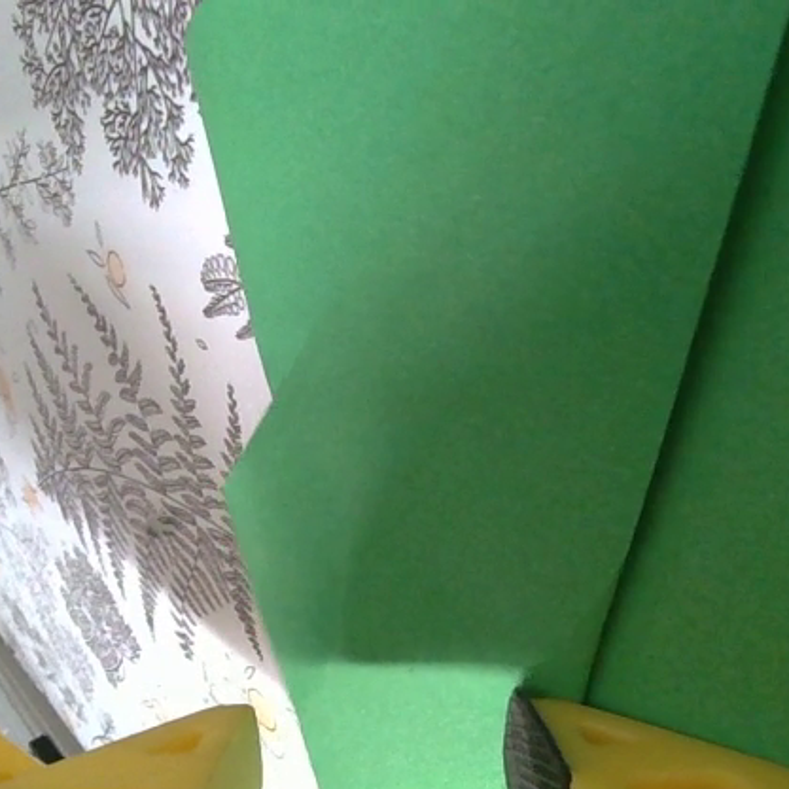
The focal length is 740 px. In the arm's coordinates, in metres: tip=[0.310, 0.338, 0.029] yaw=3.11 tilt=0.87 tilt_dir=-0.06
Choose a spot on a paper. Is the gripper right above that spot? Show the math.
Paper: at (528, 341)
Going straight down, the gripper lands at: (442, 701)
Gap right in the picture ~ 0.008 m
Gap up in the picture ~ 0.050 m
Picture right, in the arm's axes = (cos(yaw), sin(yaw)) = (cos(3.11), sin(3.11)) = (-1.000, 0.032)
Picture up, in the arm's axes = (-sin(yaw), cos(yaw)) = (-0.032, -1.000)
Move = gap right * picture right + gap up * picture up = 0.008 * (-1.000, 0.032) + 0.050 * (-0.032, -1.000) = (-0.010, -0.050) m
Target = tip + move = (0.310, 0.338) + (-0.010, -0.050) = (0.300, 0.288) m
Distance to move = sqrt((-0.010)**2 + (-0.050)**2) = 0.051 m
Lined up (within 0.02 m)? 0.051 >= 0.02, so no
